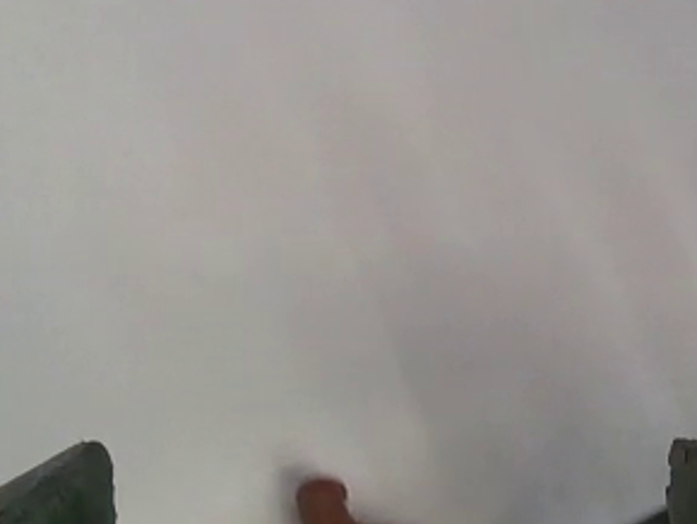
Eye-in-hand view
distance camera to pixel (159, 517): 33 centimeters
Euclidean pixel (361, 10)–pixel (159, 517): 33 centimeters
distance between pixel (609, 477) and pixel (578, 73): 30 centimeters
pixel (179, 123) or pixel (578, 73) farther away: pixel (578, 73)
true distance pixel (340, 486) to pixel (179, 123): 18 centimeters
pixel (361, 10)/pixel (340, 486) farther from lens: pixel (361, 10)
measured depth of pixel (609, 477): 46 centimeters
